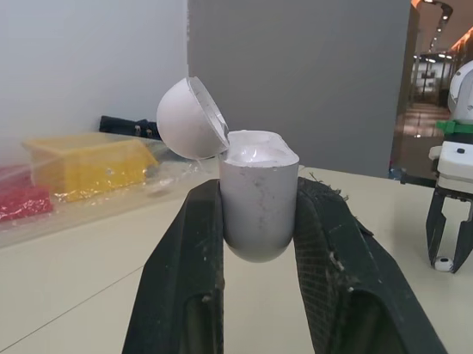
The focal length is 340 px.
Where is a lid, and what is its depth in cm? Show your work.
Pixel: (193, 130)
Edges: (169, 89), (210, 157)
Size in the image = √((210 − 169)² + (157 − 89)²) = 79 px
Real size ≈ 2.1 cm
Distance from the camera = focal length × real size / size in the image = 340 × 2.1 / 79 = 9.0 cm
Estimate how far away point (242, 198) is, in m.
0.081
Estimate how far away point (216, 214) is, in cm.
7.4
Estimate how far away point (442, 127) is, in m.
0.325
